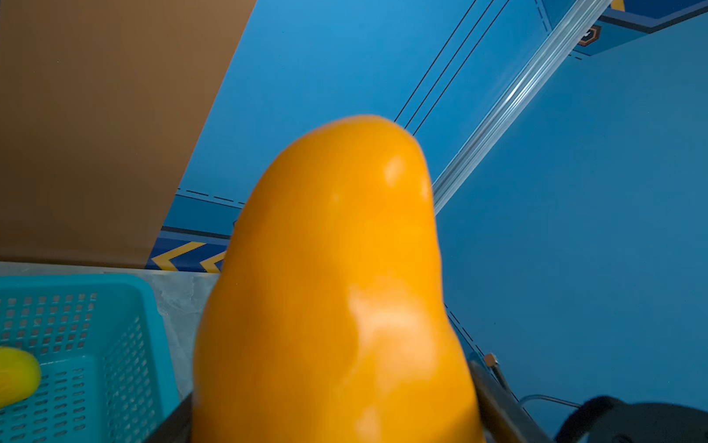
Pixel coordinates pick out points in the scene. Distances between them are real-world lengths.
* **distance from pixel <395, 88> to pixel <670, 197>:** 50.9 cm
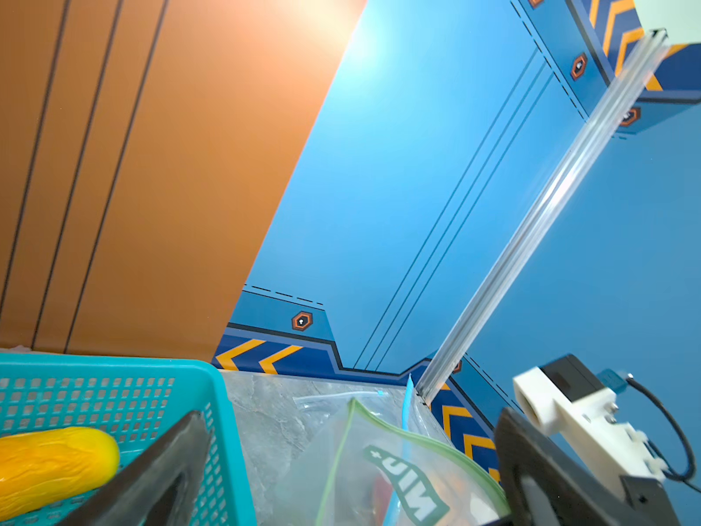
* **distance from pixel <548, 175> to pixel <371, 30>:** 54.1 cm
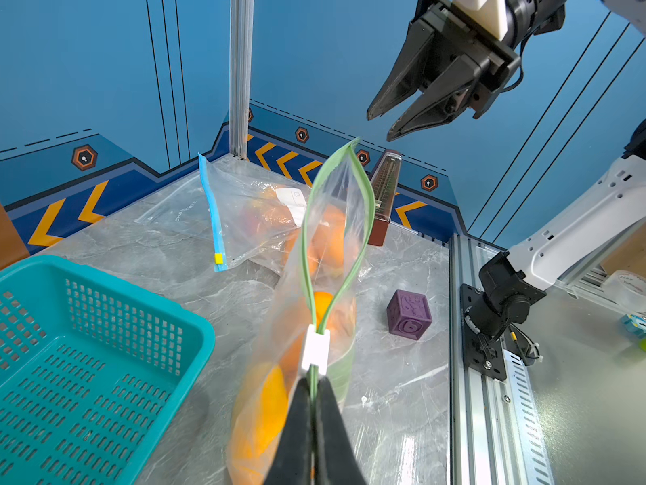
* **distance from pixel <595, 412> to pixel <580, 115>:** 53.1 cm
